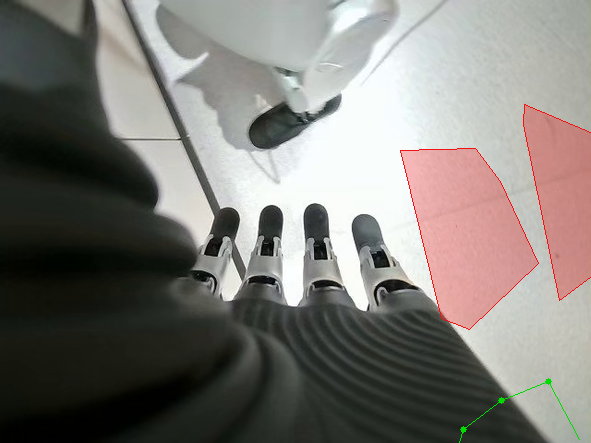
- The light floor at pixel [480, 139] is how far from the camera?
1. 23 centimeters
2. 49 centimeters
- 2. 49 centimeters
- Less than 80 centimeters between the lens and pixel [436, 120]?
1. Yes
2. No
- 1. Yes
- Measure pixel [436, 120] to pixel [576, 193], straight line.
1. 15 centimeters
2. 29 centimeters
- 2. 29 centimeters
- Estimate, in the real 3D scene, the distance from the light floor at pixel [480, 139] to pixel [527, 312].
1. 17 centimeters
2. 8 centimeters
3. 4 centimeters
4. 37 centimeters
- 4. 37 centimeters
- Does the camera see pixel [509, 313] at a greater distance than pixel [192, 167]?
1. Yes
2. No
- 1. Yes
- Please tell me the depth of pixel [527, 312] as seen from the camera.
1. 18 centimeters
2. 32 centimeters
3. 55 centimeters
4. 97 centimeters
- 3. 55 centimeters
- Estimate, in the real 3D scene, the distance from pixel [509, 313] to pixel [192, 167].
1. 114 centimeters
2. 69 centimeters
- 2. 69 centimeters
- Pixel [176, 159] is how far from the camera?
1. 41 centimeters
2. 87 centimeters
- 1. 41 centimeters
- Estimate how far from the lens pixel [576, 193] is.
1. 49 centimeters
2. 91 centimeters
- 1. 49 centimeters
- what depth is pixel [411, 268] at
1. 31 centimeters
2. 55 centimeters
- 2. 55 centimeters
